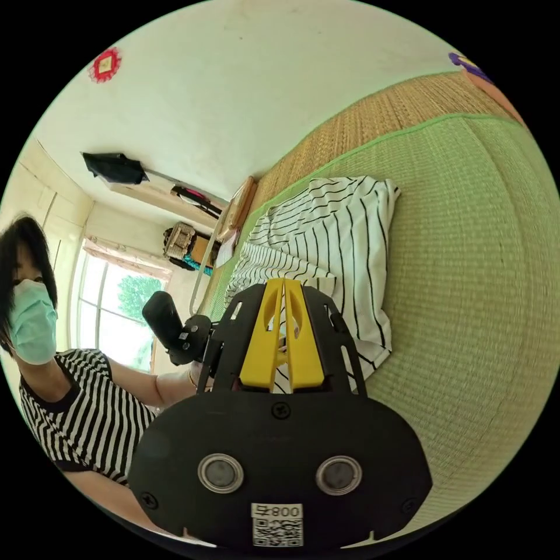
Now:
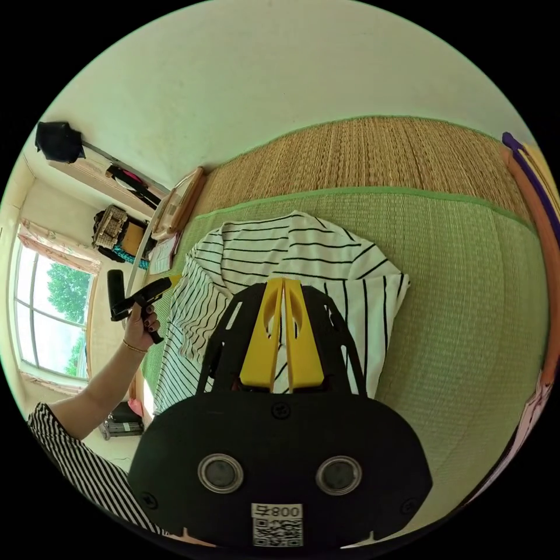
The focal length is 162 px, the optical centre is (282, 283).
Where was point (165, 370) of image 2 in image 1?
hidden
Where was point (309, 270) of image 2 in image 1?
[325, 212]
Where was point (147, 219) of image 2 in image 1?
[212, 231]
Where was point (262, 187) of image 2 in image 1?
[295, 176]
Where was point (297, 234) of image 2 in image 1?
[314, 192]
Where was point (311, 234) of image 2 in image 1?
[324, 189]
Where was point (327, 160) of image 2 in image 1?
[335, 141]
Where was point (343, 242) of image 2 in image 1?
[346, 185]
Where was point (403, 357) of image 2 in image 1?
[407, 250]
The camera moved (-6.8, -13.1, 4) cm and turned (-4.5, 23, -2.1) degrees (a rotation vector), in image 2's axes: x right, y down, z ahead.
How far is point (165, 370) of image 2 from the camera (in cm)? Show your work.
Same point in image 1: hidden, so can't triangulate
Depth ≈ 39.7 cm
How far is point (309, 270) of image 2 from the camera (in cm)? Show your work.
Same point in image 1: (325, 212)
Lens distortion: too large to triangulate
Depth ≈ 23.2 cm
